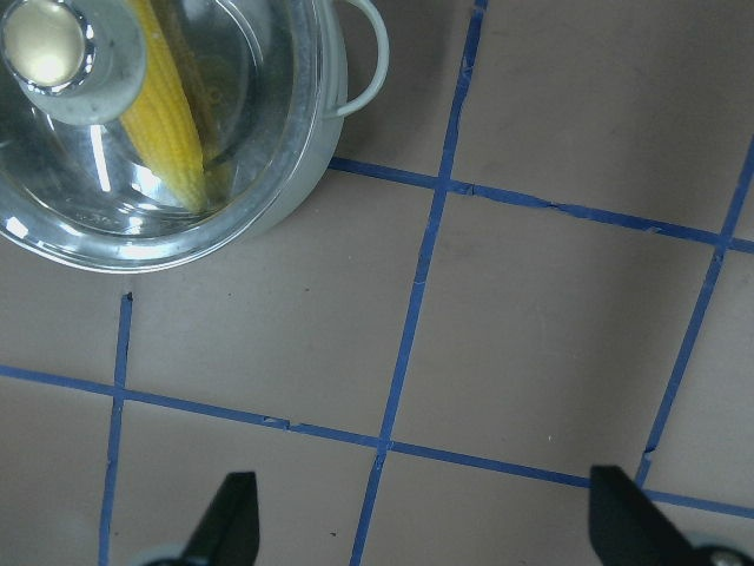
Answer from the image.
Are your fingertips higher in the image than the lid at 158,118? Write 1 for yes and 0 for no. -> 0.
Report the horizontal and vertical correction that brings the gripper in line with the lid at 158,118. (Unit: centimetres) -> Centering the claw on the lid at 158,118 means moving it 14.2 centimeters to the left and 13.5 centimeters up.
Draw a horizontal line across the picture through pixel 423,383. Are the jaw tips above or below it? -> In the picture, the jaw tips are below pixel 423,383.
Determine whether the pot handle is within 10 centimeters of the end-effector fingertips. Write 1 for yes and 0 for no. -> 0
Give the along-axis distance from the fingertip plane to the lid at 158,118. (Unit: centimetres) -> Ignoring sideways offset, the lid at 158,118 is ahead of the fingertips along the gripper's axis by 17.6 centimeters.
